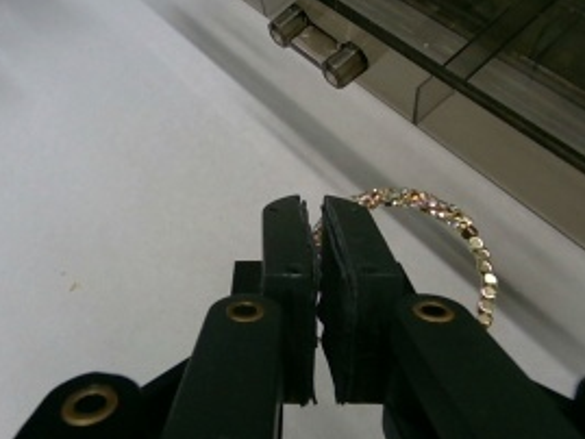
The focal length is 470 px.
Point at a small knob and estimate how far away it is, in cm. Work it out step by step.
Position in the image: (346, 64)
Edge pixels: (327, 79), (361, 52)
Span in pixels = √((361 − 327)² + (79 − 52)²) = 43 px
Real span ≈ 1.2 cm
Distance from the camera = focal length × real span / span in pixels = 470 × 1.2 / 43 = 13.1 cm
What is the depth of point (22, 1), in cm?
26.1
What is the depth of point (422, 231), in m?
0.162
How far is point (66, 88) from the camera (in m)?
0.223
